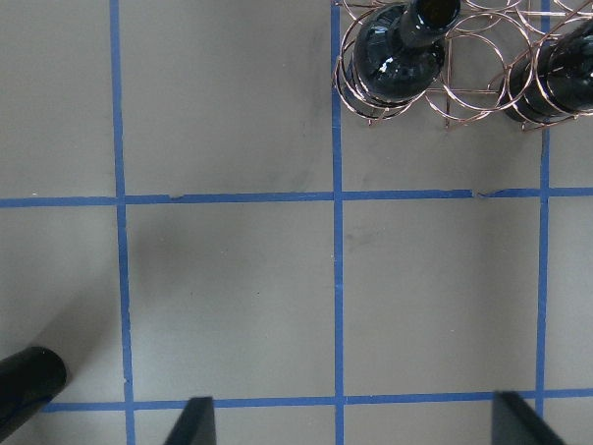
What depth does the camera see the bottle at <583, 64> at? A rough figure will do. Say it as you would aloud. -> fourteen inches
How far does the bottle at <583, 64> sit to either side of the jaws? A rough figure will do. Say it as you would aloud. -> eight inches to the right
Say whether I should move up or down, in my camera's view, to point at the bottle at <583, 64>. -> up
